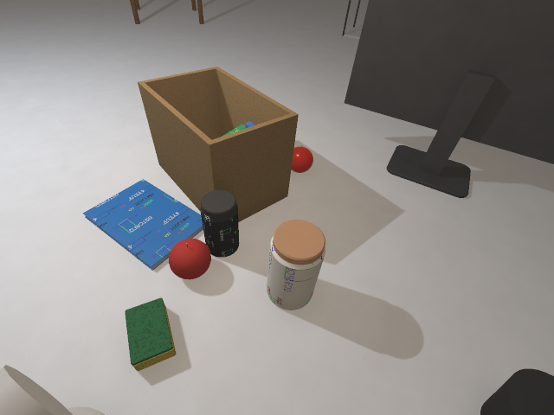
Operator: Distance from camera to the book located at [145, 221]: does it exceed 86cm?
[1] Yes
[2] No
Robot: [2] No
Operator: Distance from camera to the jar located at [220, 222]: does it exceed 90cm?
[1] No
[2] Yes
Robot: [1] No
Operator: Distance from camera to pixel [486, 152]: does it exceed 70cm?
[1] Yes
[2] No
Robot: [1] Yes
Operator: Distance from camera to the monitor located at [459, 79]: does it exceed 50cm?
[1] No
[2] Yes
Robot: [2] Yes
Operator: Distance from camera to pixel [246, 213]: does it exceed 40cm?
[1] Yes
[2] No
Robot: [1] Yes
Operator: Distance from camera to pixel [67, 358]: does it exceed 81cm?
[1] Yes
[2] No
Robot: [2] No
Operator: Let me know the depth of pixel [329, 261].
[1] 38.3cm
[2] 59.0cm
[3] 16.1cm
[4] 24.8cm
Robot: [2] 59.0cm
